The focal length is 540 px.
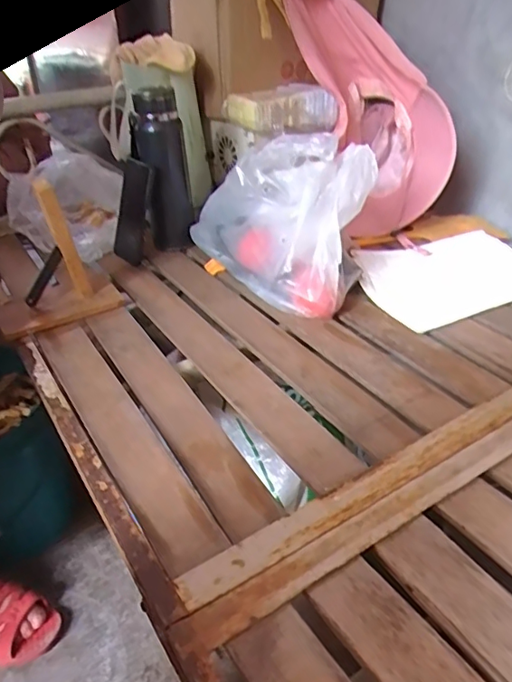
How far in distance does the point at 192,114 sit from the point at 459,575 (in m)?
0.95

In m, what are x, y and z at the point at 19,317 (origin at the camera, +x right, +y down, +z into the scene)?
(-0.333, -0.034, 0.762)

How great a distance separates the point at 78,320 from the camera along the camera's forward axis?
0.78m

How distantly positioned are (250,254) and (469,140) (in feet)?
1.91

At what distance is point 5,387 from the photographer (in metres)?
0.89

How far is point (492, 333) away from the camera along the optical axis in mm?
721

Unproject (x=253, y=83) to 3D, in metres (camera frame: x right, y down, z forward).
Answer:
(-0.005, -0.533, 1.120)

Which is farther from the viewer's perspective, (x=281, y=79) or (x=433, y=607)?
(x=281, y=79)

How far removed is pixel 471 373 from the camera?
2.175ft

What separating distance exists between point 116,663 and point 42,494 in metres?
0.25

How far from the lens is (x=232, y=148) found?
1.12 m

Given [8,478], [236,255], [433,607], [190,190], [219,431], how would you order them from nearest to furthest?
[433,607] → [219,431] → [8,478] → [236,255] → [190,190]

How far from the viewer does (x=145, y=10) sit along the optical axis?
2.25 metres

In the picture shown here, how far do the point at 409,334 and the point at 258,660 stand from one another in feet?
1.52

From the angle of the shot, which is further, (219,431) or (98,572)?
(98,572)

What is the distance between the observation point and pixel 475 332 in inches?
28.41

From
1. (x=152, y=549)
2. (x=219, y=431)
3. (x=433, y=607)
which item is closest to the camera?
(x=433, y=607)

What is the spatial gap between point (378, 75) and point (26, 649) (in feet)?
3.68

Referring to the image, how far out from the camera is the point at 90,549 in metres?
0.89

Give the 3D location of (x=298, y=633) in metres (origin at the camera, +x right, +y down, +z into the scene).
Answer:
(0.031, 0.217, 0.402)

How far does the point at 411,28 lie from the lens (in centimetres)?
112.9

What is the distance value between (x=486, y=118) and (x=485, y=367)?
24.01 inches

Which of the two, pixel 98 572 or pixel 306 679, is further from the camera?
pixel 98 572
